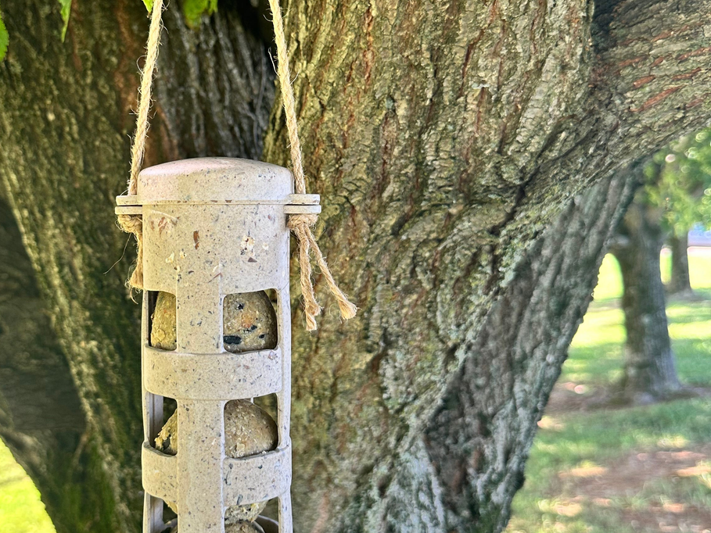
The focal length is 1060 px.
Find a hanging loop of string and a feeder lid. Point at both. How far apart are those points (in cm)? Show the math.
Hanging loop of string: at (274, 1), depth ≈ 47.5 cm
Feeder lid: at (214, 181), depth ≈ 47.3 cm
Gap in the image plane ≈ 8.5 cm
Depth gap = 47.5 - 47.3 = 0.2 cm
Distance = √(gap in the image plane² + depth gap²) = √(8.5² + 0.2²) = 8.5 cm
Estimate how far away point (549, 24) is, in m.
0.586
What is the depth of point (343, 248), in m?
0.650
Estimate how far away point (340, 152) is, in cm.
62.3
